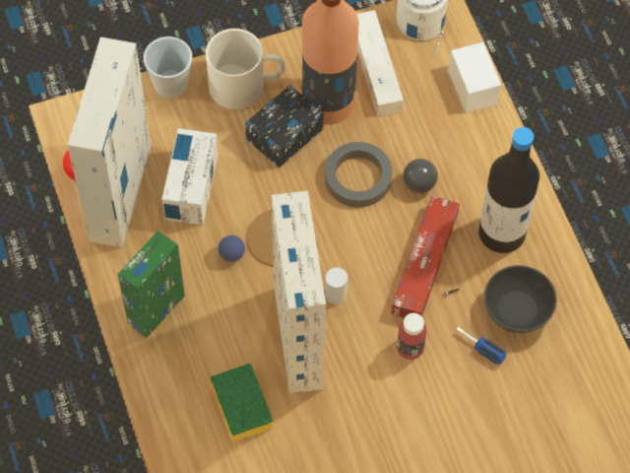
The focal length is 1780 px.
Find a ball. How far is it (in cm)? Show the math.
Pixel: (420, 175)
Endpoints: (403, 176), (437, 176)
Size in the image = 437 - 403 = 34 px
Actual size: about 5.5 cm
Distance from the camera = focal length * actual size / size in the image = 1780 * 5.5 / 34 = 287.9 cm
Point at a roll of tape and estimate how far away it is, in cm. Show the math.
Pixel: (362, 153)
Endpoints: (325, 174), (391, 174)
Size in the image = 391 - 325 = 66 px
Actual size: about 10.6 cm
Distance from the camera = focal length * actual size / size in the image = 1780 * 10.6 / 66 = 285.9 cm
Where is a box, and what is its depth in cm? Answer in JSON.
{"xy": [152, 284], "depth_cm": 263.5}
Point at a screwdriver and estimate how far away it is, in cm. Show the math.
Pixel: (486, 348)
Endpoints: (457, 328), (503, 360)
Size in the image = sqrt((503 - 457)^2 + (360 - 328)^2) = 56 px
Actual size: about 8.8 cm
Distance from the camera = focal length * actual size / size in the image = 1780 * 8.8 / 56 = 279.7 cm
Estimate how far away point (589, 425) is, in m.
2.693
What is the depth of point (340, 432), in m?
2.685
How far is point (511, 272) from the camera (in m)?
2.776
